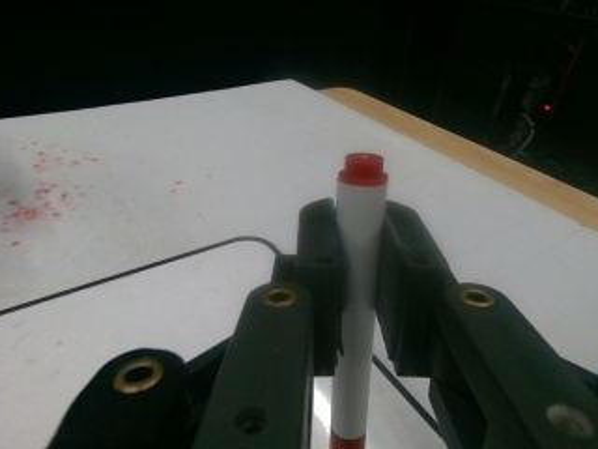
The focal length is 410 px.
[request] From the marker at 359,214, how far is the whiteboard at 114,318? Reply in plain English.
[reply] From the marker at 359,214 to the whiteboard at 114,318 it is 15.7 cm.
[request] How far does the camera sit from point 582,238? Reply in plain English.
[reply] The scene depth at point 582,238 is 27.6 cm.
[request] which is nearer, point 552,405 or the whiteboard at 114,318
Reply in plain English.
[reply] The nearer to the camera, of point 552,405 and the whiteboard at 114,318, is point 552,405.
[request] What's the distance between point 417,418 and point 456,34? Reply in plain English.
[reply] A string stretched from point 417,418 to point 456,34 would measure 148.5 cm.
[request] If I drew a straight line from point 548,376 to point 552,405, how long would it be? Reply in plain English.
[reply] The 3D distance between point 548,376 and point 552,405 comes to 0.5 cm.
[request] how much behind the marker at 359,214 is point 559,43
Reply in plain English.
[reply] Measured from the camera, point 559,43 sits behind the marker at 359,214 by 143.9 cm.
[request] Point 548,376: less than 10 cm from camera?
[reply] Yes
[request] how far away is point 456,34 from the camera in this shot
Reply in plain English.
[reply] In this image, the depth of point 456,34 is roughly 135.7 cm.
